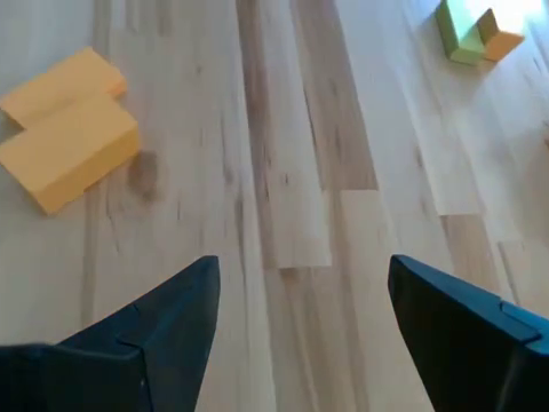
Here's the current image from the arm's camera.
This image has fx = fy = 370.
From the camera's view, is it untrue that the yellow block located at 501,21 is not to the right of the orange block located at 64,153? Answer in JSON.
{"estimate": "yes"}
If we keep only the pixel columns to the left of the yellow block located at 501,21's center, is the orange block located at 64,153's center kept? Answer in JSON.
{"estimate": "yes"}
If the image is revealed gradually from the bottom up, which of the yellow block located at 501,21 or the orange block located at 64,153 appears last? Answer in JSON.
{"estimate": "the yellow block"}
